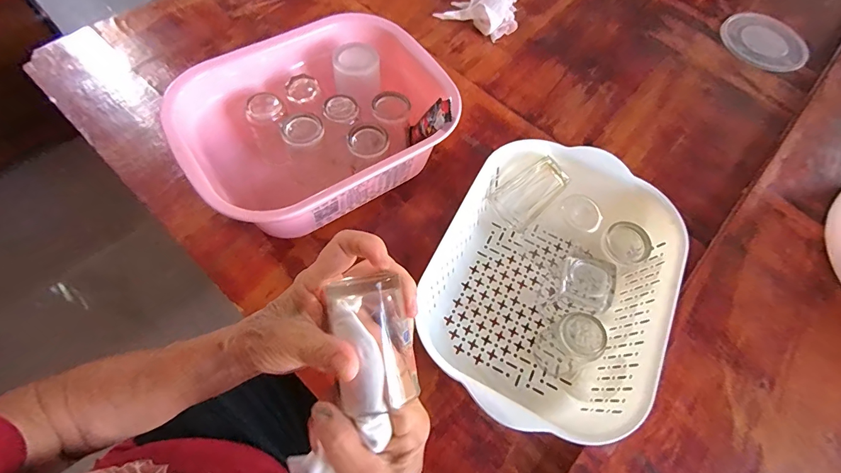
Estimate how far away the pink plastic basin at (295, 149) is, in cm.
50.1
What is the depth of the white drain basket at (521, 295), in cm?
42.8
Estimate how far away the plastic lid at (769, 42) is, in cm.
71.3
